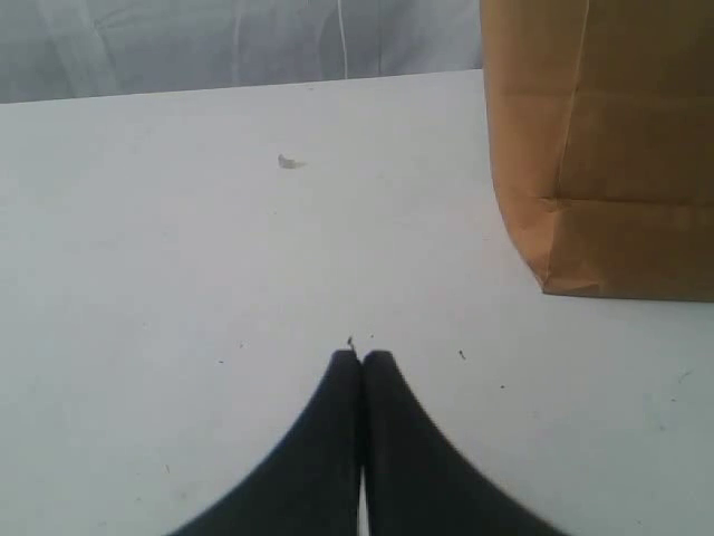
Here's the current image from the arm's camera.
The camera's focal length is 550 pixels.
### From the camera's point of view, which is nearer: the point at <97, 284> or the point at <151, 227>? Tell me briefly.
Going with the point at <97, 284>.

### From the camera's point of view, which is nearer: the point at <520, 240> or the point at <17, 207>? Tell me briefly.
Going with the point at <520, 240>.

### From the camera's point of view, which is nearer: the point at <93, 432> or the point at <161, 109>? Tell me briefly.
Going with the point at <93, 432>.

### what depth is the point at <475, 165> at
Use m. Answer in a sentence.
The depth is 0.526 m.

